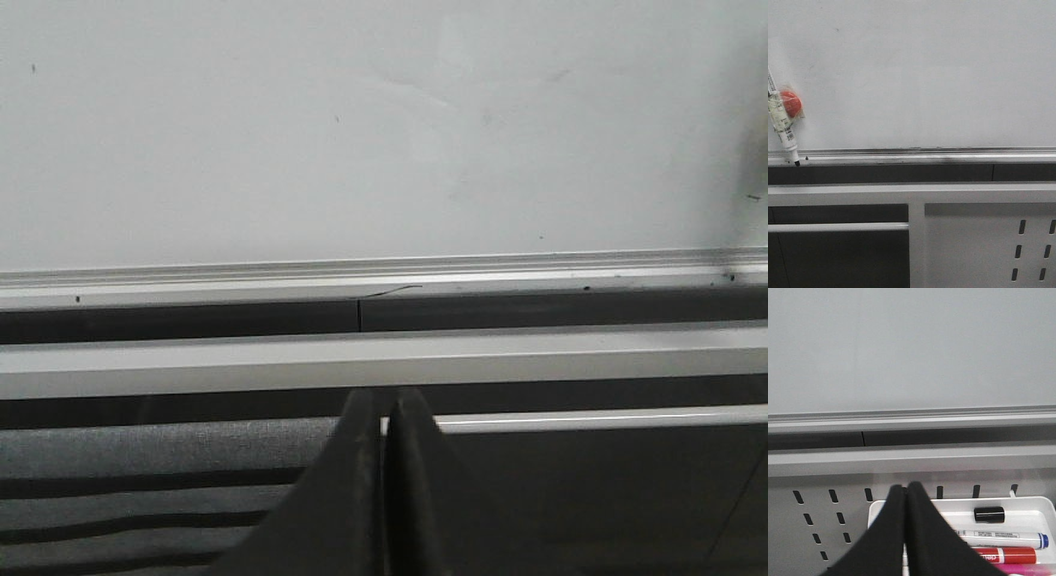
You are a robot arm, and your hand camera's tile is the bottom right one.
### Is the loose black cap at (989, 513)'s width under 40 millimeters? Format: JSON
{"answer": true}

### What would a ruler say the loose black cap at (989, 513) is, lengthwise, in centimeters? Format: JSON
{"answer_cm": 3.3}

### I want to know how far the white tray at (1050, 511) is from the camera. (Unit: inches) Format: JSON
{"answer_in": 12.4}

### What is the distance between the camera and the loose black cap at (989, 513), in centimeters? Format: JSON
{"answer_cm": 32.8}

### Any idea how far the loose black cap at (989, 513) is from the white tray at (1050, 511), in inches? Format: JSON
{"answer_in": 2.5}

